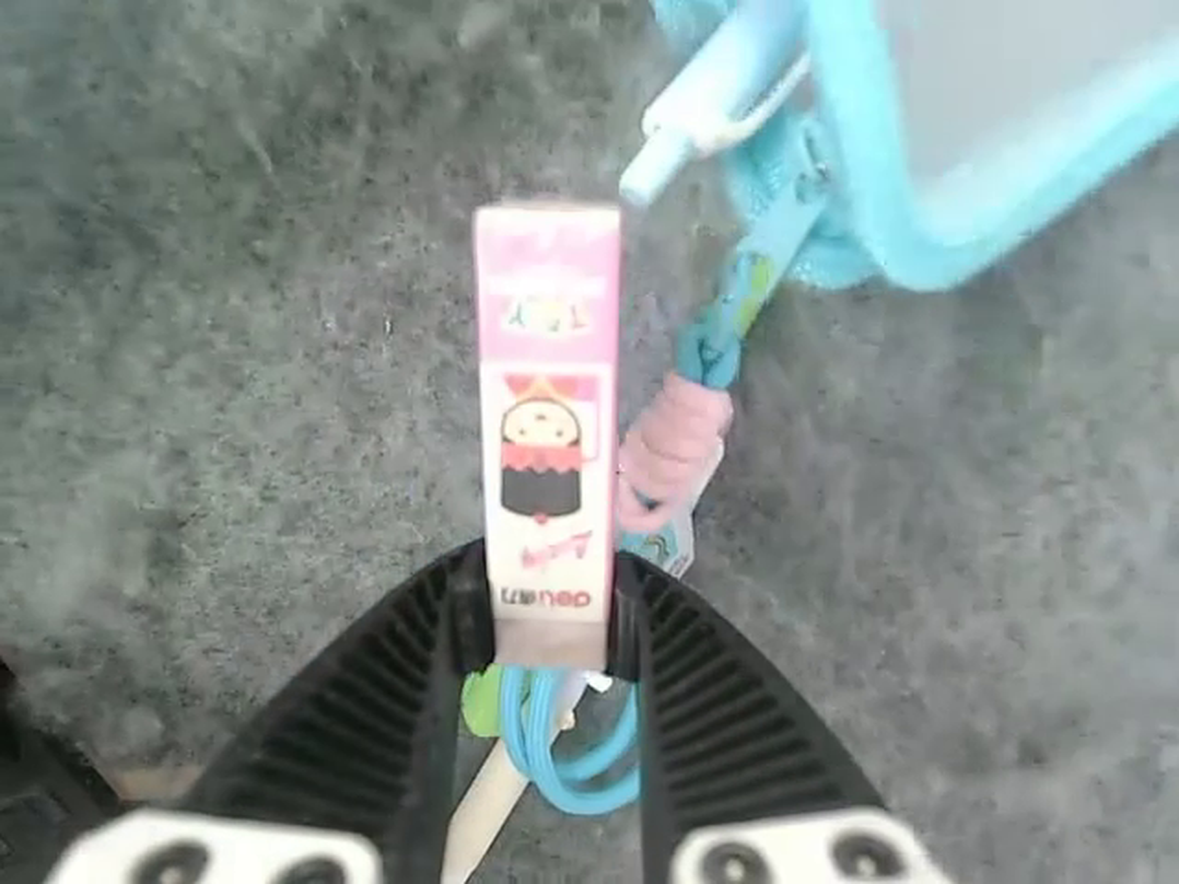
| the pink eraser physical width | 1.7 centimeters |
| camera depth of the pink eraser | 9.4 centimeters |
